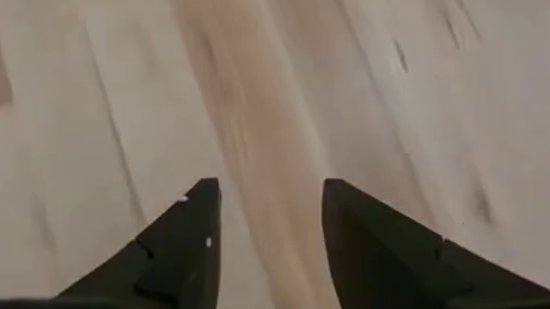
Along the viewing direction, how far away is the surface at (471, 162), in centimeters? Number only.

23

What depth would a depth sensor at the camera report for the surface at (263, 291), in centimeters? Number only.

22

Give me the depth of the surface at (51, 0). Give it in centimeters. Number only.

22

What's the as-the-crow-flies distance from the surface at (431, 127) to the surface at (63, 190), in centimeters? Number only.

17

Camera-to-surface at (63, 190) range, in centimeters? Number only.

22

Checking: how far is the surface at (88, 231) from my camera right now, in centimeters? Number only.

22

